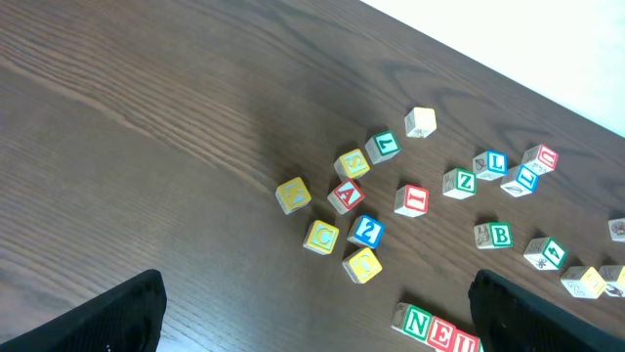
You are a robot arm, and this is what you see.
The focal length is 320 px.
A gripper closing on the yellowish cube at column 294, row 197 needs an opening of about 33 mm.
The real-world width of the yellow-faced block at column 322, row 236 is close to 32 mm.
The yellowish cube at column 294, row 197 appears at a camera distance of 362 mm.
